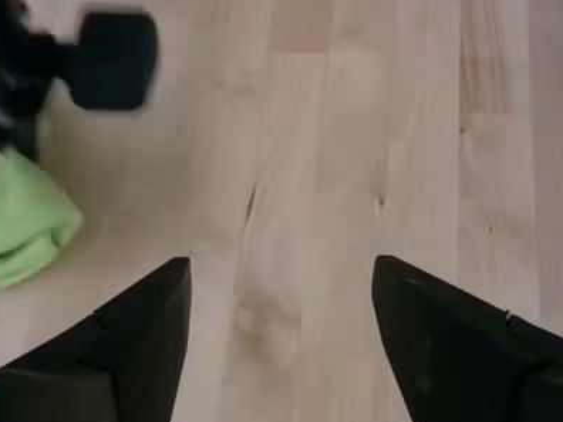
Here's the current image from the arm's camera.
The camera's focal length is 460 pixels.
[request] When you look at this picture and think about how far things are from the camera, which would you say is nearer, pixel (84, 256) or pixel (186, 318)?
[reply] pixel (186, 318)
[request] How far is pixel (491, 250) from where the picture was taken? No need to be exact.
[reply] around 31 cm
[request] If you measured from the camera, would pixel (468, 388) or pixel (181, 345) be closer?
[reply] pixel (468, 388)
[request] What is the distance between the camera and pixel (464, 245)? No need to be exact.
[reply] around 31 cm
